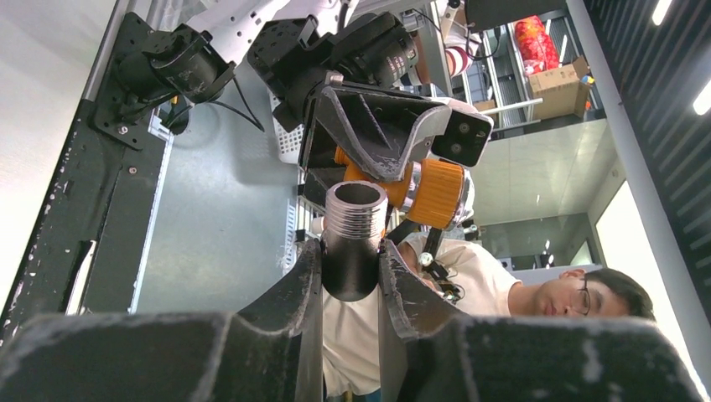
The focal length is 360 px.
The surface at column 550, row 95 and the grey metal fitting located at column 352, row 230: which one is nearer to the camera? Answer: The grey metal fitting located at column 352, row 230 is closer.
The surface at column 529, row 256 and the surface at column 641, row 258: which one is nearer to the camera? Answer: The surface at column 641, row 258 is closer.
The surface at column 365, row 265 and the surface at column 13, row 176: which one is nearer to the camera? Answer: The surface at column 365, row 265 is closer.
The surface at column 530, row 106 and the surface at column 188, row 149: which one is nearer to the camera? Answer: The surface at column 188, row 149 is closer.
